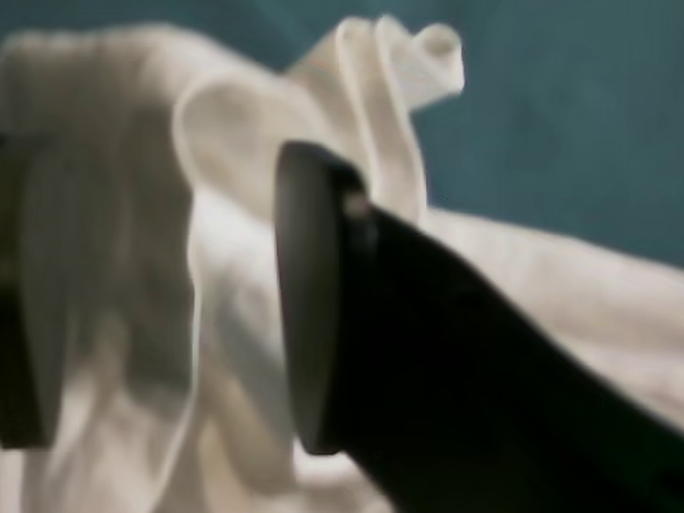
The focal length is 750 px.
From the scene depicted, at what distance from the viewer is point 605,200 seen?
0.281 metres

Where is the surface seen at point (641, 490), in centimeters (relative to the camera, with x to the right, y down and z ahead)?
(2.0, 1.6, 6.0)

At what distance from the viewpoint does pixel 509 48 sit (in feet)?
1.011

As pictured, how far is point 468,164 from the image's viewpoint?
0.291 meters

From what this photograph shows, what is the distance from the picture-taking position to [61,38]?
33.8 centimetres

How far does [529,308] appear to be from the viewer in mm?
262

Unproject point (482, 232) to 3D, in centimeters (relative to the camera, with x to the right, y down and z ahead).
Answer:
(4.5, -0.9, 27.3)

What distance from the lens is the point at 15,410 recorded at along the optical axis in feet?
0.295

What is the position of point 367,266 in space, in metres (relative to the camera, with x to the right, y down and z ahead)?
(0.002, 0.001, 0.089)

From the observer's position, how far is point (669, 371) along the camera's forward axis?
0.249 meters

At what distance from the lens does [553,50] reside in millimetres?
306

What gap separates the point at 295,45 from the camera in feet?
1.050

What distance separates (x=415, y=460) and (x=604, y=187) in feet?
0.714
